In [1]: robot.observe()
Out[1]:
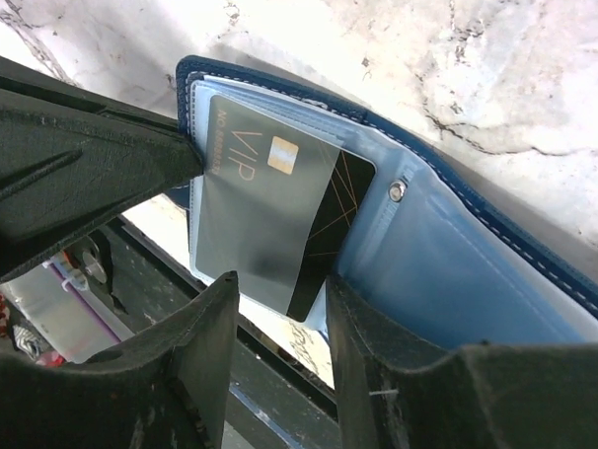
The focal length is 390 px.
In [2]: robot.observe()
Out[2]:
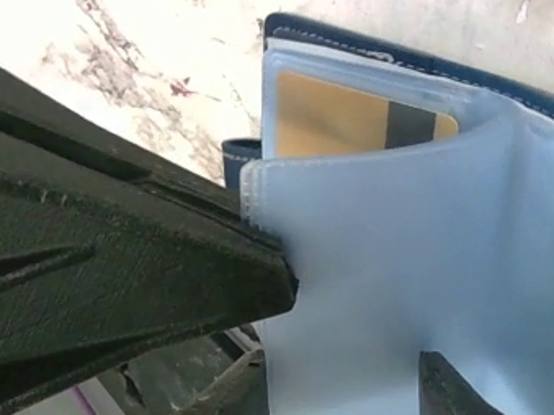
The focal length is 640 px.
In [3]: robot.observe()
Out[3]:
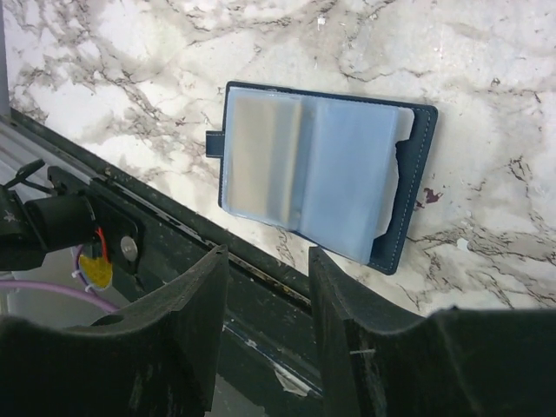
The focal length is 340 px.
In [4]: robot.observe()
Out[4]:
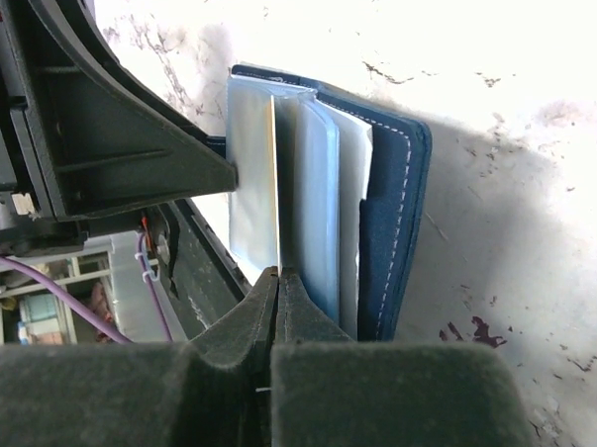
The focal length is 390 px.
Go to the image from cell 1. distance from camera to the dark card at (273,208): 13 cm.
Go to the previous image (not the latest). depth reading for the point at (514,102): 17 cm.
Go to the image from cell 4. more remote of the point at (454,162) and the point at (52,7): The point at (52,7).
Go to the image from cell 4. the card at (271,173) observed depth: 16 cm.
